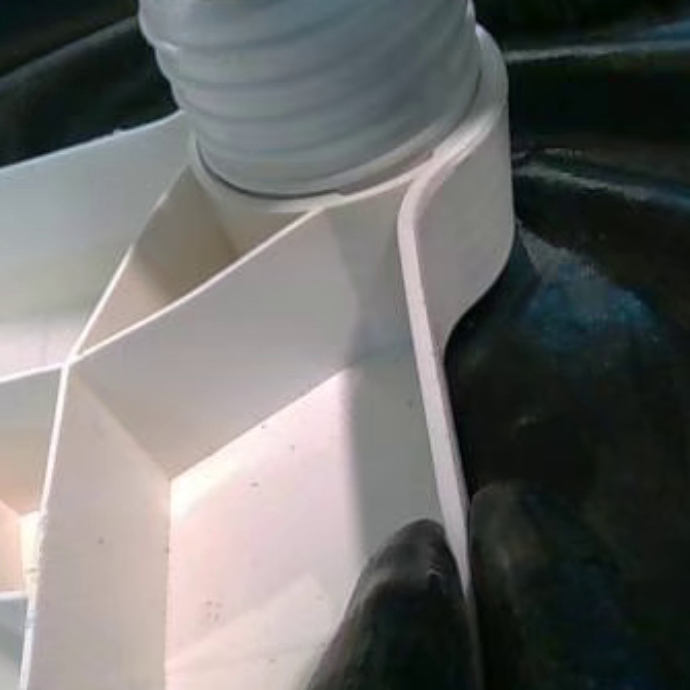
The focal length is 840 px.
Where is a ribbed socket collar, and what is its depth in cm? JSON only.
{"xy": [316, 64], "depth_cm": 12.1}
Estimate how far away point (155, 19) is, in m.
0.121
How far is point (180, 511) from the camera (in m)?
0.154
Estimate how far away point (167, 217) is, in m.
0.161
